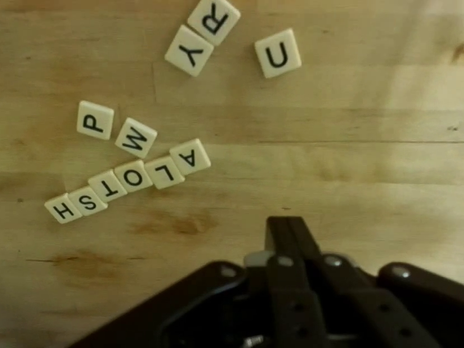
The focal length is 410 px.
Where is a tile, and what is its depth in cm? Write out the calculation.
Pixel: (190, 51)
Opposite edges: (172, 41), (206, 61)
Size in pixels = √((206 − 172)² + (61 − 41)²) = 39 px
Physical size ≈ 1.9 cm
Distance = focal length × physical size ÷ size in pixels = 410 × 1.9 ÷ 39 = 20.0 cm
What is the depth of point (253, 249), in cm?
28.6
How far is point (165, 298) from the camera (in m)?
0.107
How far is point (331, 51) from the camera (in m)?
0.201
